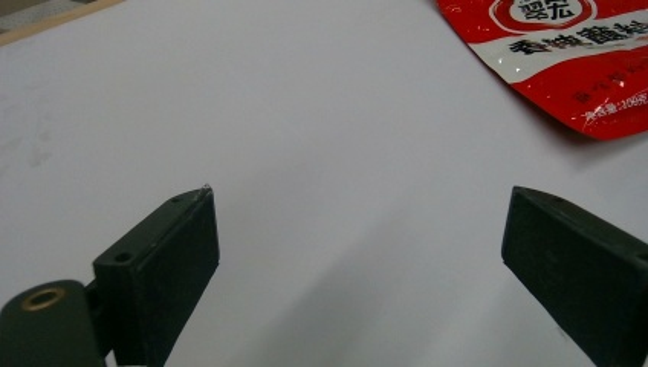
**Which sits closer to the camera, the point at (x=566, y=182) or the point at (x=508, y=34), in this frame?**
point at (x=566, y=182)

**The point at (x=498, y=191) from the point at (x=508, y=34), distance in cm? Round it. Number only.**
16

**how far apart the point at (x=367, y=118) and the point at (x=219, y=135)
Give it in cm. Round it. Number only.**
10

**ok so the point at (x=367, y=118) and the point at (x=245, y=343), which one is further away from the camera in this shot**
point at (x=367, y=118)

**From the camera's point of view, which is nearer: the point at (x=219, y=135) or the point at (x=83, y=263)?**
point at (x=83, y=263)

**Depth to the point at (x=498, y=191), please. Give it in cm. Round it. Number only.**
17

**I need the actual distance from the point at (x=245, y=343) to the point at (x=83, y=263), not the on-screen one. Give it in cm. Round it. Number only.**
9

